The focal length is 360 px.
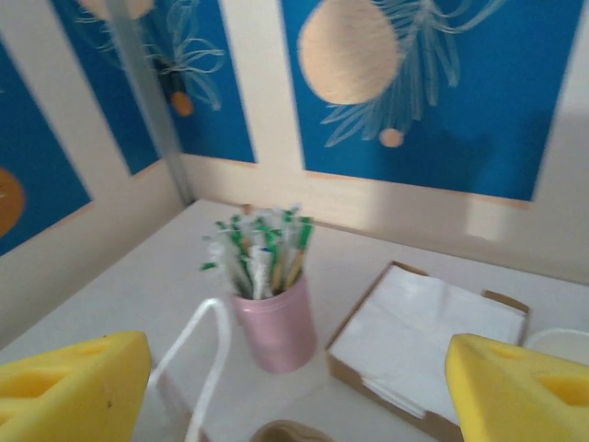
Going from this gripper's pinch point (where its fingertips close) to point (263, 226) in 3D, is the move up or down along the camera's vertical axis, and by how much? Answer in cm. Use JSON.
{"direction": "up", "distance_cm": 2.7}

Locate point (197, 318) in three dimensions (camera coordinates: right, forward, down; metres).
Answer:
(-0.170, 0.644, 0.173)

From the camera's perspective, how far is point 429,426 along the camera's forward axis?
42.0 centimetres

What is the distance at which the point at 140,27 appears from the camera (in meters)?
0.780

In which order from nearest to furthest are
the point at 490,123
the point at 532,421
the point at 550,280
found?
the point at 532,421 → the point at 490,123 → the point at 550,280

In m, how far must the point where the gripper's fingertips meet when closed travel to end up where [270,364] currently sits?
0.463

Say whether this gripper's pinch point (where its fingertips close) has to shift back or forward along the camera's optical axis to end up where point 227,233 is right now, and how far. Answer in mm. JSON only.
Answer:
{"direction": "forward", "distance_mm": 362}

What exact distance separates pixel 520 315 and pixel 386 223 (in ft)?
0.975

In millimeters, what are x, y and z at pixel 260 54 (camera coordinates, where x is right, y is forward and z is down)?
(-59, 665, -307)

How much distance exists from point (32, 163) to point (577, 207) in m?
0.943

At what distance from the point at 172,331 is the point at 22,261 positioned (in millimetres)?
352

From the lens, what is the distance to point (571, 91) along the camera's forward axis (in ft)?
1.516

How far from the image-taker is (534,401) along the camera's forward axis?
0.202 ft

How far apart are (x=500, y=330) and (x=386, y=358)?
0.527ft

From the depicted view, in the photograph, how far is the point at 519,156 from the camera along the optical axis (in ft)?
1.760

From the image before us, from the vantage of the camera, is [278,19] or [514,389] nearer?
[514,389]

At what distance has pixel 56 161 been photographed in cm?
72.5

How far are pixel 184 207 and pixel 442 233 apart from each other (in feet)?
2.284

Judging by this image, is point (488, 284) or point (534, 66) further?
point (488, 284)

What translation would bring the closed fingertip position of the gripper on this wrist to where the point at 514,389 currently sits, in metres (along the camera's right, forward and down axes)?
(0.040, -0.027, -0.002)

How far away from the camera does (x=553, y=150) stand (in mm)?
510

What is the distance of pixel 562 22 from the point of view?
43.1 cm

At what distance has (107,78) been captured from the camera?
78.1 centimetres

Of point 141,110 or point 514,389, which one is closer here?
point 514,389

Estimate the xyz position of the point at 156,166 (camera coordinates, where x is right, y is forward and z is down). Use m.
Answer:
(-0.353, 0.937, -0.143)

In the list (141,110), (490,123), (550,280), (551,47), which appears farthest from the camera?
(141,110)

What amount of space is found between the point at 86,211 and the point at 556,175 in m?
0.888
